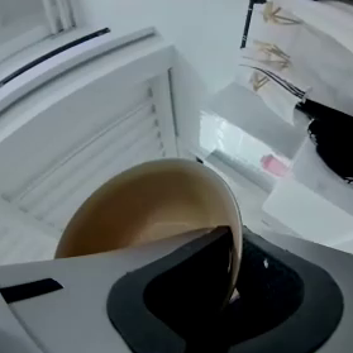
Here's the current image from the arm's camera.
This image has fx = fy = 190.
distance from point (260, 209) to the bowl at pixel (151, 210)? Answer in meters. 1.38
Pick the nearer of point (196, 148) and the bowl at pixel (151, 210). bowl at pixel (151, 210)
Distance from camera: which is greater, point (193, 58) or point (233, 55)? point (193, 58)
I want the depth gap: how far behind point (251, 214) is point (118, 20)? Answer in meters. 0.24
